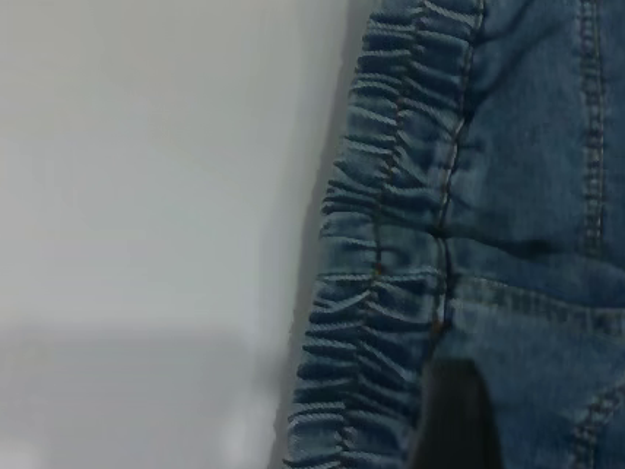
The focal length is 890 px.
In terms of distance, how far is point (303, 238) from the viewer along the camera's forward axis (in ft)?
0.992

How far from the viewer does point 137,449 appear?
277 mm

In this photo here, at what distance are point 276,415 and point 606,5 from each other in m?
0.194

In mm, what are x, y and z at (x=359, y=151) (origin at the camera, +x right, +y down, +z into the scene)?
(16, -27, 293)

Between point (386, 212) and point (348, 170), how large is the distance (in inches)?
0.73

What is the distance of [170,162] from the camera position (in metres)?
0.297

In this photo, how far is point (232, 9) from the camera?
313 mm

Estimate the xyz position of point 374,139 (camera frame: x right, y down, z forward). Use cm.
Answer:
(2.1, -3.1, 29.5)

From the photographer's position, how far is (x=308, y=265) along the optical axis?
301 mm

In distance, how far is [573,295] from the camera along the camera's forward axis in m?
0.287

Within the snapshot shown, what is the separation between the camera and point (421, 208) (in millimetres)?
294

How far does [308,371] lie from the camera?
0.911 feet

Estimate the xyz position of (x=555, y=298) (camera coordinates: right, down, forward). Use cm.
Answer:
(7.8, 2.1, 28.4)

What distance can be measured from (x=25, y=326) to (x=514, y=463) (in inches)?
6.36

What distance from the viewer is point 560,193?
310 mm

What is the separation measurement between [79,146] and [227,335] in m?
0.077

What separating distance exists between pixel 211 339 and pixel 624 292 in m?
0.135

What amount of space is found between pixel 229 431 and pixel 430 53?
14.2cm
